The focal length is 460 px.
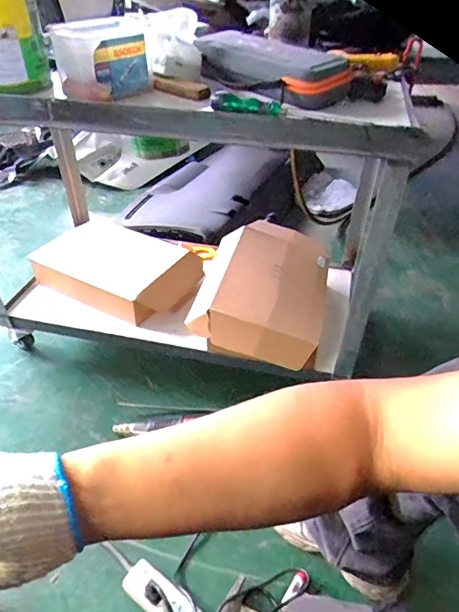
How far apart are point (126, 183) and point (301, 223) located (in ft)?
2.731

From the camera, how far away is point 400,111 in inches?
34.78

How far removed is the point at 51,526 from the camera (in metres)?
0.281

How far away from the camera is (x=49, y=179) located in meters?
2.082

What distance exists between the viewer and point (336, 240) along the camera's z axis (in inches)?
66.63

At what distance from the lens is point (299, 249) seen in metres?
1.176

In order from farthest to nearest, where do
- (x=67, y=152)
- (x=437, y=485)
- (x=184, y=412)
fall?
(x=67, y=152)
(x=184, y=412)
(x=437, y=485)

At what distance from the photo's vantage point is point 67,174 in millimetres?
1378

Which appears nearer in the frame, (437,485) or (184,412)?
(437,485)

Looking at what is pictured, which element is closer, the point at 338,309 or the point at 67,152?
the point at 338,309

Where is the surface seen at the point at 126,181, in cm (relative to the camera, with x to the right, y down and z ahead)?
(-44.9, -54.6, 200.4)

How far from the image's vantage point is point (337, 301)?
46.62 inches

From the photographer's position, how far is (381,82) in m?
0.848

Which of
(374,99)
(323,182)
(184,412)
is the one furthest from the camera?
(323,182)

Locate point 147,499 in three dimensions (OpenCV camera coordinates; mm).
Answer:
(-55, 131, 309)

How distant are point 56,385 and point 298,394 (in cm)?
96.6

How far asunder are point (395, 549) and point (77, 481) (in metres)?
0.611

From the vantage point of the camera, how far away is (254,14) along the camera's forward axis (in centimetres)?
195.2

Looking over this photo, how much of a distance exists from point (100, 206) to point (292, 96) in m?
1.337

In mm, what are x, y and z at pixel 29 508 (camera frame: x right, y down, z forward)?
(-119, 121, 274)

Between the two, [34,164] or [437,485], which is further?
[34,164]

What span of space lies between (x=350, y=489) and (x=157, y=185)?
1.835 metres

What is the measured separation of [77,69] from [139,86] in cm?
11.1
